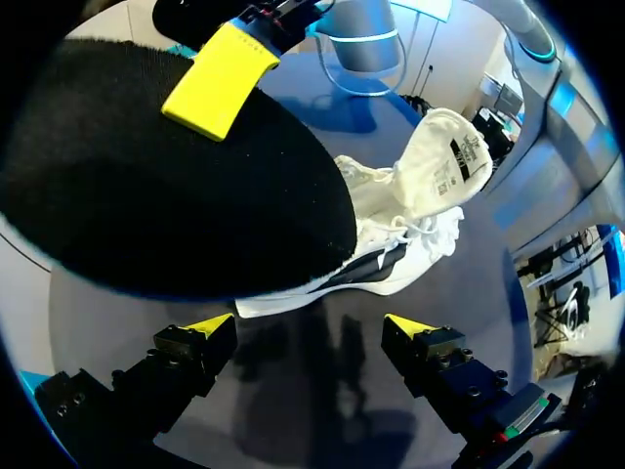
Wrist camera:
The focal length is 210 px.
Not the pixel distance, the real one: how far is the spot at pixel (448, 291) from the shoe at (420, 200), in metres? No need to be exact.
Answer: ~0.15 m
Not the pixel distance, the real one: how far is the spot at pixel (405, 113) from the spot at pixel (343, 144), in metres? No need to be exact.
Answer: ~0.25 m
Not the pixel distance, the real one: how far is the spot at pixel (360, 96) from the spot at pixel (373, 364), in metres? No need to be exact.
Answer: ~0.55 m
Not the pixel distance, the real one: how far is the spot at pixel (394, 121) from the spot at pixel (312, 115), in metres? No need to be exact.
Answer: ~0.18 m
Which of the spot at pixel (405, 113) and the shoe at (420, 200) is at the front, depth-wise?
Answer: The shoe at (420, 200) is closer to the camera.
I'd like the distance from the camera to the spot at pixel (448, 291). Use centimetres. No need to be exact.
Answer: Depth: 22 cm.
